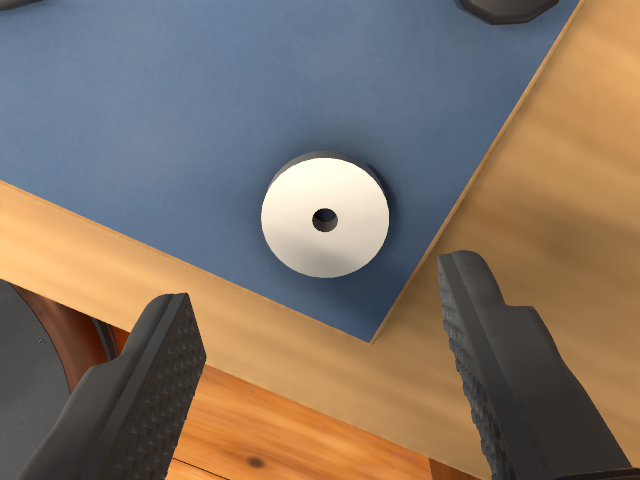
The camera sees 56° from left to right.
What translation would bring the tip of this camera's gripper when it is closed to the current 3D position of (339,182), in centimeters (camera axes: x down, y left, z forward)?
(-3.6, -0.7, 5.2)

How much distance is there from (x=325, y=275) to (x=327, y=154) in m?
0.043

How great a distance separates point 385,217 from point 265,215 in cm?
4.1

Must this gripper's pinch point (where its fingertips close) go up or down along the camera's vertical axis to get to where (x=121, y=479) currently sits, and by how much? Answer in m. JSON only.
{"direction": "down", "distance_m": 0.023}

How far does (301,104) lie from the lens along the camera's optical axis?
0.670 ft

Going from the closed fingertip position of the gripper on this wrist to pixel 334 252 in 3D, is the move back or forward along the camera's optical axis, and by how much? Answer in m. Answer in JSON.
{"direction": "forward", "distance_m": 0.062}

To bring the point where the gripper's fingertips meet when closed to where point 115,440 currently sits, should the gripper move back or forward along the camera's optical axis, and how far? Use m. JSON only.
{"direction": "back", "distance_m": 0.050}

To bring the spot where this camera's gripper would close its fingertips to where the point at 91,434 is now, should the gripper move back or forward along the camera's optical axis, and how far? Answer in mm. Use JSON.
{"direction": "back", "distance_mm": 49}

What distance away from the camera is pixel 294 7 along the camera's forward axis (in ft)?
0.631

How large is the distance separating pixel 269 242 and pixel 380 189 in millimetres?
43

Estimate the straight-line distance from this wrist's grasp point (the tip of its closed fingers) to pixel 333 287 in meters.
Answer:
0.079

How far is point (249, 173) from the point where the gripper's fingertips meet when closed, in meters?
0.078

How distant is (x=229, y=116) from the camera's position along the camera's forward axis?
20.6 cm

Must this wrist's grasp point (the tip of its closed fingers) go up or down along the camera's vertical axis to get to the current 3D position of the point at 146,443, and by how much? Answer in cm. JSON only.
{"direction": "down", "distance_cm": 2.1}

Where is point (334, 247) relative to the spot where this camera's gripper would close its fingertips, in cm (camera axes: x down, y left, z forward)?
(-1.4, -0.6, 6.1)

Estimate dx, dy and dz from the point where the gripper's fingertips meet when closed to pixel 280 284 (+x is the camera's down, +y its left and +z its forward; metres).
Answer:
(0.000, 0.014, 0.078)

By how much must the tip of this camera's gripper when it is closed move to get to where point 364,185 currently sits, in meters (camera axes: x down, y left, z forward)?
(-0.035, -0.016, 0.052)

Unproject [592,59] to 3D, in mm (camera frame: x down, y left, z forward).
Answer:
(-62, -93, 208)

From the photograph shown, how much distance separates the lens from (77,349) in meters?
0.713

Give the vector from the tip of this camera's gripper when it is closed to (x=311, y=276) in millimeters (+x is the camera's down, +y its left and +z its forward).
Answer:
(-3, 3, 77)
